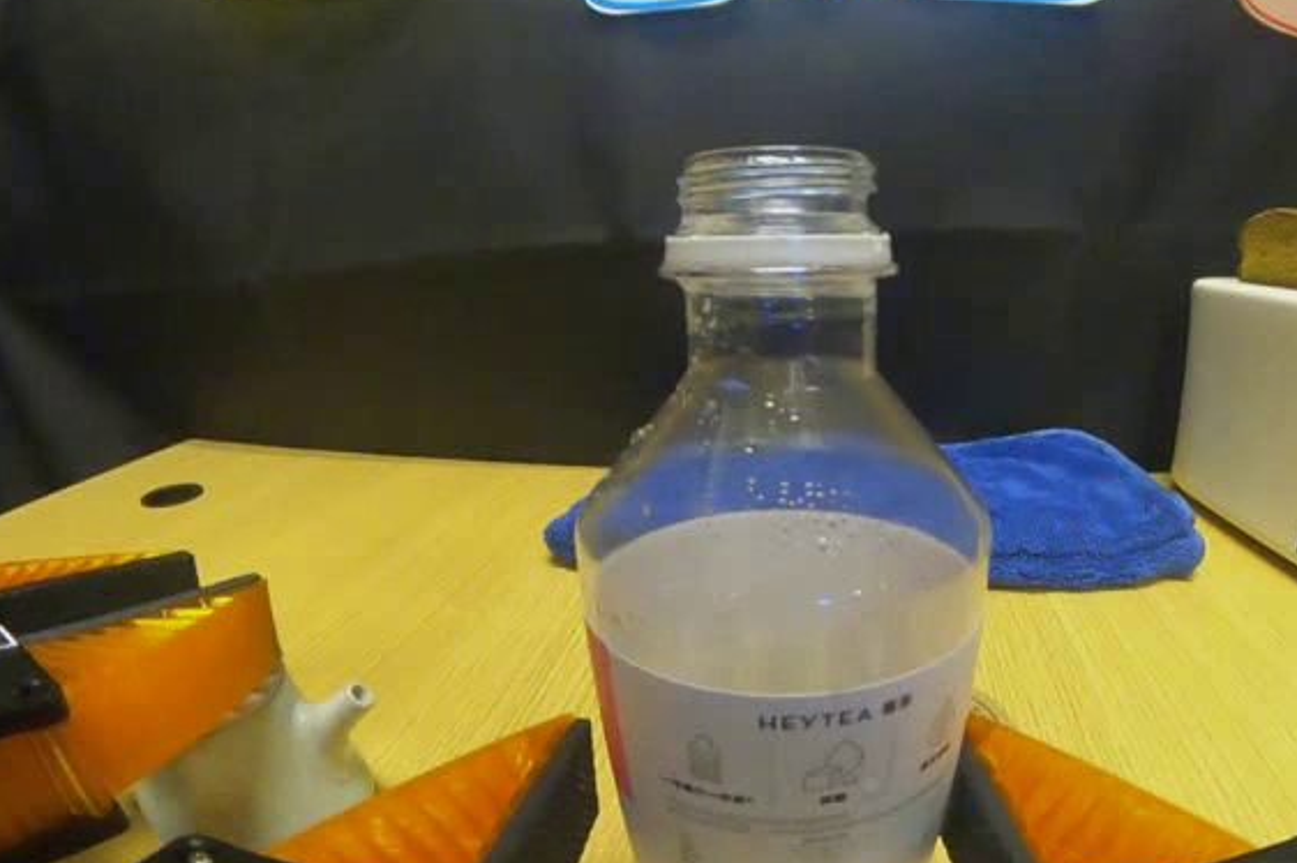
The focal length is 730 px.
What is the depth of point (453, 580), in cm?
34.9
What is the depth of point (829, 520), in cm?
9.5
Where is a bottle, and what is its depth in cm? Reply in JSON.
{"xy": [785, 520], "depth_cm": 9.5}
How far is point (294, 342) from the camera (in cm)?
51.7
